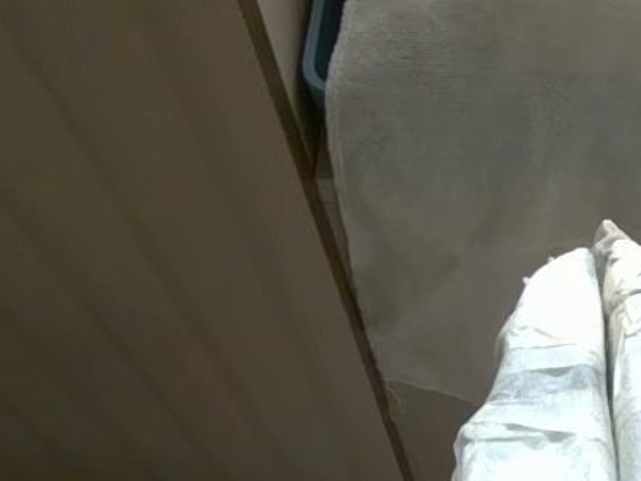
The camera sees the spot at pixel column 147, row 120 at a depth of 37 centimeters.
The real-world distance between the spot at pixel column 409, row 120 and the spot at pixel column 339, row 370 is approximately 18 centimeters.
The distance between the lens and the spot at pixel column 409, row 120 is 37 centimeters.
The camera sees the spot at pixel column 272, row 240 at a depth of 42 centimeters.
The spot at pixel column 637, row 5 lies at roughly 33 centimeters from the camera.
